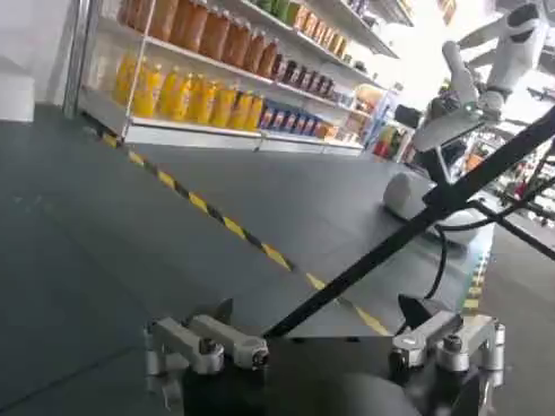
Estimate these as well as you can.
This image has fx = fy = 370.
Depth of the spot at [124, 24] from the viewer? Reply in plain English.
Somewhere near 1.68 metres.
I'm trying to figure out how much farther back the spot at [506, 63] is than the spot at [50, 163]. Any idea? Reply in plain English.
About 0.81 metres further away.
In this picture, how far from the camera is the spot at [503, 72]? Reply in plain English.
Approximately 2.03 metres.
